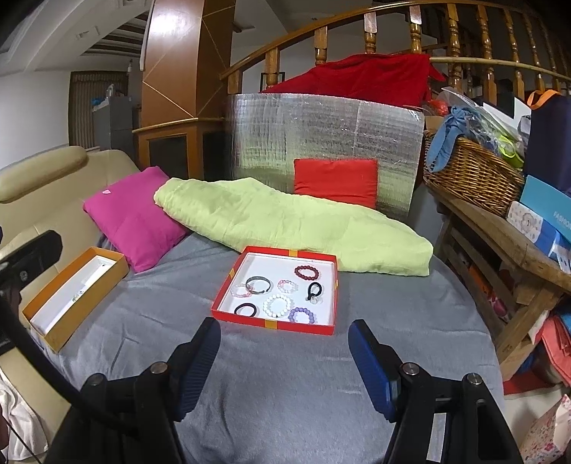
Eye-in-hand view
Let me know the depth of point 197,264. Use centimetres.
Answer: 64.2 cm
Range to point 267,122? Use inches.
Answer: 44.2 in
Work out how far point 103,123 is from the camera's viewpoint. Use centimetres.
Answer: 302.8 cm
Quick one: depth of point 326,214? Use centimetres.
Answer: 77.8 cm
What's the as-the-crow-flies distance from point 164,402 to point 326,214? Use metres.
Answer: 0.754 m
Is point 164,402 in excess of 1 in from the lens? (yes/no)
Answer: yes
